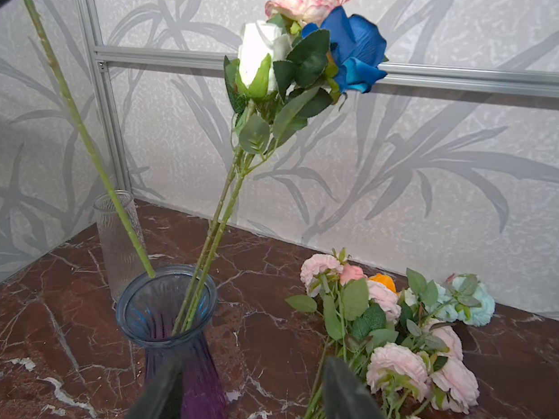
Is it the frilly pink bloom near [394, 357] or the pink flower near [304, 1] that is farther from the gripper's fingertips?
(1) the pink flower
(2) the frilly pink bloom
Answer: (2) the frilly pink bloom
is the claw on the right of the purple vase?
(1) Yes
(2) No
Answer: (1) Yes
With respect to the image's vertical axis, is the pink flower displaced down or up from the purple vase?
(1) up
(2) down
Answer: (1) up
